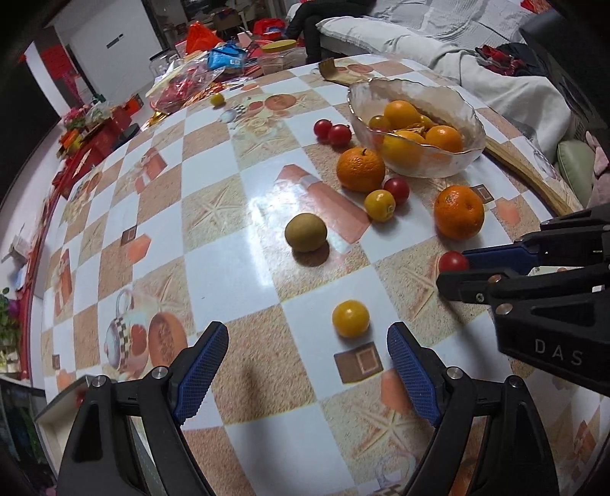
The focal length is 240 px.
Input: Can you tell how far the spot at (215, 189) is from the camera?
Output: 19.8 cm.
Input: How far apart are the spot at (215, 189) and the spot at (166, 154) in real space, point to point?
Output: 13.5 cm or so.
Input: Given 60 cm, is the spot at (166, 154) nearer the camera than that?
Output: yes
Input: What distance is there between the spot at (140, 240) and the spot at (142, 121)?
Output: About 255.5 cm, straight-line.
Input: Check if the spot at (126, 377) is closer to camera than the spot at (142, 121).
Output: yes
Input: Verify: the spot at (370, 394) has smaller depth from the camera than the spot at (140, 240).
Output: yes
Input: Estimate the distance between the camera and the spot at (403, 401).
Output: 11.1 cm or so.
